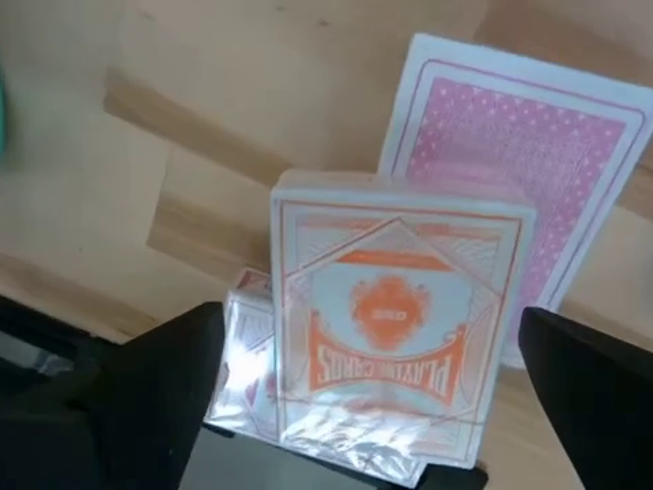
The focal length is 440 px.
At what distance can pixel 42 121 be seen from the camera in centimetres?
15.3

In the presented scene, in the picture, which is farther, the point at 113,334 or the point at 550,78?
the point at 113,334

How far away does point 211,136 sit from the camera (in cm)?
14.6

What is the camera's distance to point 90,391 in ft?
0.21

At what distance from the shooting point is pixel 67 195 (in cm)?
16.4

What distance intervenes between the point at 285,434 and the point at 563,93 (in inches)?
5.23

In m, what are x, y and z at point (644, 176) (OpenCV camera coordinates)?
(0.096, -0.021, 0.131)

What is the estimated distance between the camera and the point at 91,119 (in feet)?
0.49

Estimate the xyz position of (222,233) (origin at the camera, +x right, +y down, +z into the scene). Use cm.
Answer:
(-3.8, -0.4, 16.1)

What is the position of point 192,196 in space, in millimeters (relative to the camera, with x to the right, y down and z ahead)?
(-47, -17, 157)

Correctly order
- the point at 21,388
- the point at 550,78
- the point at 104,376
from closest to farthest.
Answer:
the point at 104,376 → the point at 550,78 → the point at 21,388

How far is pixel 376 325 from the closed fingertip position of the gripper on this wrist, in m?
0.01

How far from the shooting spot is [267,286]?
6.13 inches

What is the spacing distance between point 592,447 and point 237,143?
125 mm

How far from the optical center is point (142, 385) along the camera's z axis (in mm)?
71

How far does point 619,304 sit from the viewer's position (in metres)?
0.15

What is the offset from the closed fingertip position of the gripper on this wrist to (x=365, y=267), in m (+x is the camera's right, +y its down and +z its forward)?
(-0.002, -0.013, 0.006)

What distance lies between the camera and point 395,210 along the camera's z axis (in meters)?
0.11

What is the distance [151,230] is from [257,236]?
0.04 meters

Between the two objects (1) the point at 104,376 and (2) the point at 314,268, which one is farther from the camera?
(2) the point at 314,268

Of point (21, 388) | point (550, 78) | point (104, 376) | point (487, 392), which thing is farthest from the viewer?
point (21, 388)

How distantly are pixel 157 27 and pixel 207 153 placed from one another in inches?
1.56

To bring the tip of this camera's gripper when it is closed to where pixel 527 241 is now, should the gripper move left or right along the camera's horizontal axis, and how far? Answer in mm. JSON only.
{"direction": "right", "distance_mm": 36}

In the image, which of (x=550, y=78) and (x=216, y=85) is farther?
(x=216, y=85)

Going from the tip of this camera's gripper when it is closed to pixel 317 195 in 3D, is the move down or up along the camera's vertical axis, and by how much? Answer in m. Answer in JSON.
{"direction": "up", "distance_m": 0.031}

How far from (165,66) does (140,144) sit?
0.03m

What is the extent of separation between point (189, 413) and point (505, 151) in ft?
0.32
